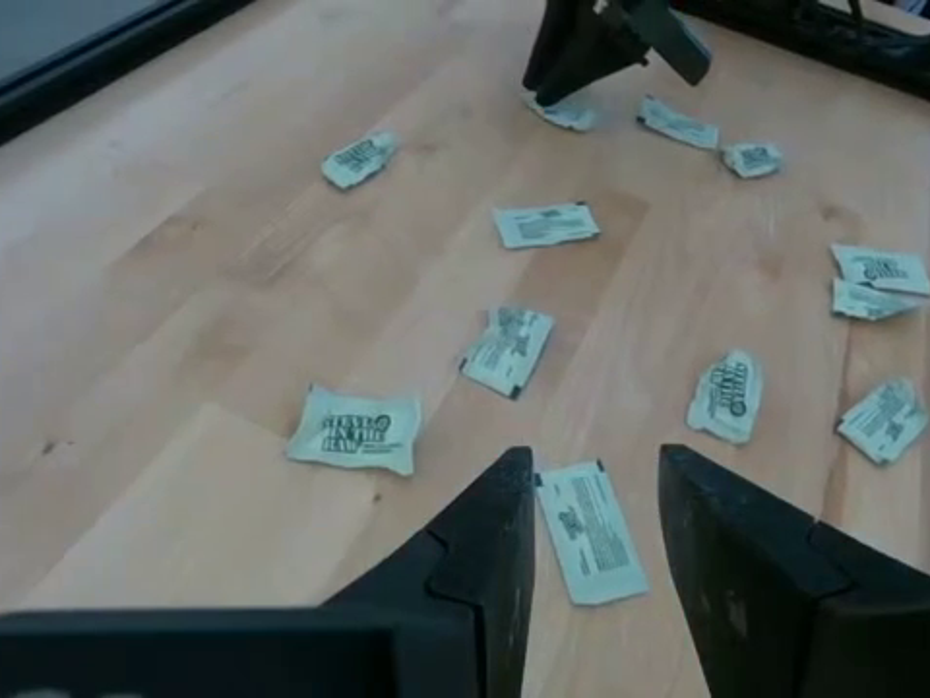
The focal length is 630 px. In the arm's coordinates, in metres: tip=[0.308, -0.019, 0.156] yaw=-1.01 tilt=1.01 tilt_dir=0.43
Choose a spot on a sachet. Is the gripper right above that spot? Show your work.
Sachet: at (586, 534)
Spot straight below the gripper: (476, 660)
Offset right in the image ≈ 0.045 m
Offset up in the image ≈ 0.052 m
Image right, in the arm's axes = (cos(yaw), sin(yaw)) = (cos(-1.01), sin(-1.01)) = (0.532, -0.847)
Image up, in the arm's axes = (-sin(yaw), cos(yaw)) = (0.847, 0.532)
Move = offset right * image right + offset up * image up = 0.045 * (0.532, -0.847) + 0.052 * (0.847, 0.532) = (0.068, -0.010) m
Target = tip + move = (0.308, -0.019) + (0.068, -0.010) = (0.376, -0.029) m
Length of the move = sqrt(0.068^2 + (-0.010)^2) = 0.069 m
Lined up (within 0.02 m)? 0.069 >= 0.02, so no
